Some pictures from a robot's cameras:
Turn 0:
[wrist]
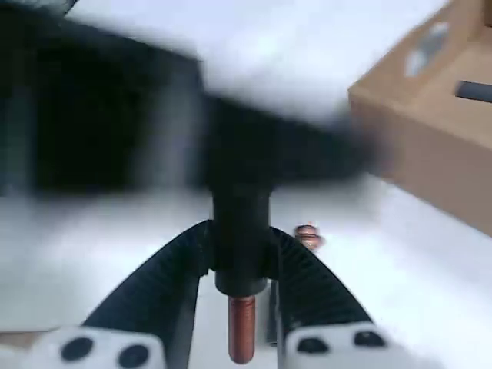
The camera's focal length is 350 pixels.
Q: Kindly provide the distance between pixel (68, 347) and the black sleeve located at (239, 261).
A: Around 6.5 centimetres
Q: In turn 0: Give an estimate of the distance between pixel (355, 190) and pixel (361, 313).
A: Around 15.9 centimetres
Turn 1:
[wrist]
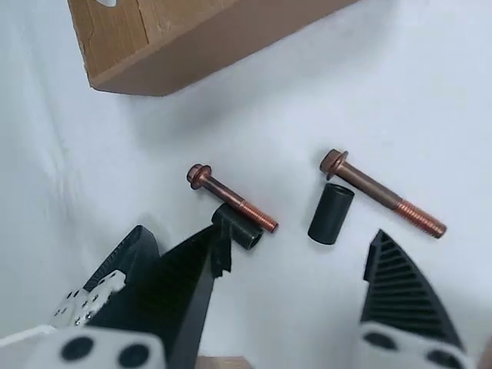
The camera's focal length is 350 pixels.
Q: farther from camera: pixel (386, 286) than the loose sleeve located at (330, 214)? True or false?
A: False
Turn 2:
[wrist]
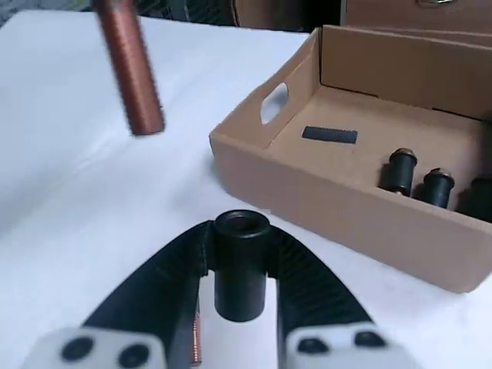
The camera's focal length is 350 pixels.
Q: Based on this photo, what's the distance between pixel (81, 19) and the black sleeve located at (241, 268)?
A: Around 66.7 centimetres
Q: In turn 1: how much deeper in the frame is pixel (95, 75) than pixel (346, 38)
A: Around 3.2 centimetres
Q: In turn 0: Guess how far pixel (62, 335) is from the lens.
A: Around 7.6 centimetres
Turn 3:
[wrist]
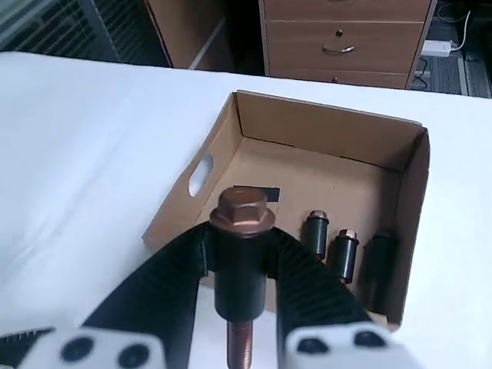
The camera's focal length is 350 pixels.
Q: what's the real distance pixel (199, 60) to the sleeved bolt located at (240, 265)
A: Around 136.1 centimetres
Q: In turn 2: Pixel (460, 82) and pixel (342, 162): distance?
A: Around 12.8 centimetres
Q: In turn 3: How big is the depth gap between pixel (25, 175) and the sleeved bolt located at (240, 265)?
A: Around 28.6 centimetres
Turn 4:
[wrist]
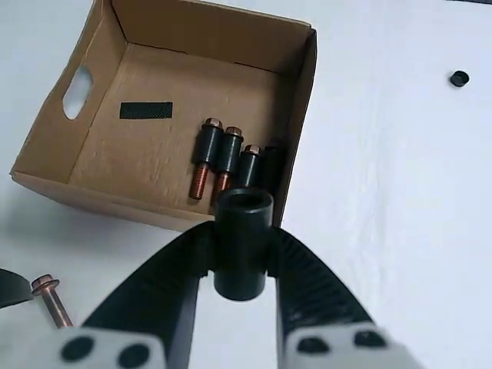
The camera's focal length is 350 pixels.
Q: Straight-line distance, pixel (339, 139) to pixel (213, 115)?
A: Around 12.0 centimetres
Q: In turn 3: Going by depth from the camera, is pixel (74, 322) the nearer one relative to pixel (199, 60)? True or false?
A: True
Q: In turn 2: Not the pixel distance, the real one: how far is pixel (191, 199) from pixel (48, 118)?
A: Around 24.5 centimetres
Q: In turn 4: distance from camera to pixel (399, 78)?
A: Around 34.3 centimetres
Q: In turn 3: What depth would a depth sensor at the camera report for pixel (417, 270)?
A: Around 29.5 centimetres
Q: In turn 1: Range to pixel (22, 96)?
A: Around 35.2 centimetres
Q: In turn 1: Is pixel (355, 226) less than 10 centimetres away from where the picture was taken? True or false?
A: False
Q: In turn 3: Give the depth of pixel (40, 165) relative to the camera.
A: Around 42.3 centimetres
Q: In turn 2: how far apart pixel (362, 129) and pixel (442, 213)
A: Around 16.2 centimetres
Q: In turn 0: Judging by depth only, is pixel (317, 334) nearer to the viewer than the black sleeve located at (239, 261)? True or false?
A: True
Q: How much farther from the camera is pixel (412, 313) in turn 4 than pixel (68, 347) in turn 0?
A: 19.8 centimetres
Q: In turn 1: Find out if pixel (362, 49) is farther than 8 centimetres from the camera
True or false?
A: True
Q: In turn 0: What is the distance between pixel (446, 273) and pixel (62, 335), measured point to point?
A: Around 18.9 centimetres
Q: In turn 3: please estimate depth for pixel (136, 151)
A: Around 41.8 centimetres
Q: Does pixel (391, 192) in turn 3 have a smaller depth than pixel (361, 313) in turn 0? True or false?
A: False
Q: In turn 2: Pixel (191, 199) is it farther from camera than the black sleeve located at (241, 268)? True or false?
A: True
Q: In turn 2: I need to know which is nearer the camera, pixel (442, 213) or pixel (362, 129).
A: Pixel (442, 213)
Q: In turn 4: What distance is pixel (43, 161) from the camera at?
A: Around 27.8 centimetres
